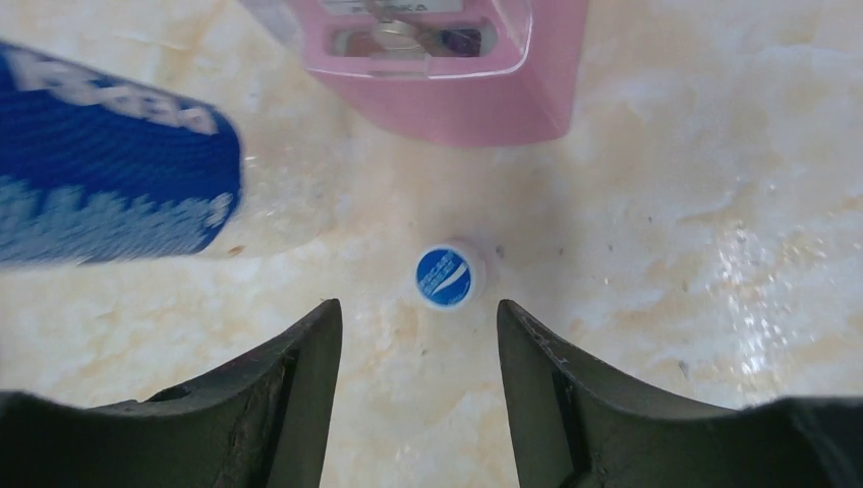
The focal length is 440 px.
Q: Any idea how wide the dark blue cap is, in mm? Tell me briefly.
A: Approximately 25 millimetres.
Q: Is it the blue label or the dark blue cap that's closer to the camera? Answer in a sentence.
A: It looks like the blue label is nearer.
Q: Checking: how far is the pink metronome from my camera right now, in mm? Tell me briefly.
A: 130 millimetres.
